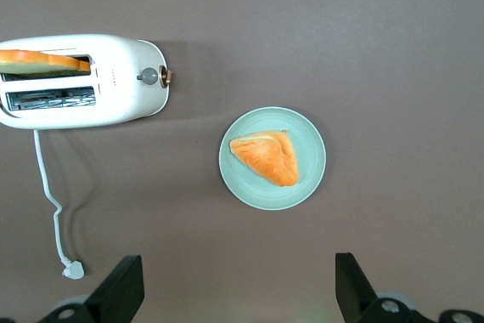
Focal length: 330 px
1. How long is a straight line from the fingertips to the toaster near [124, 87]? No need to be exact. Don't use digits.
Thirty-seven centimetres.
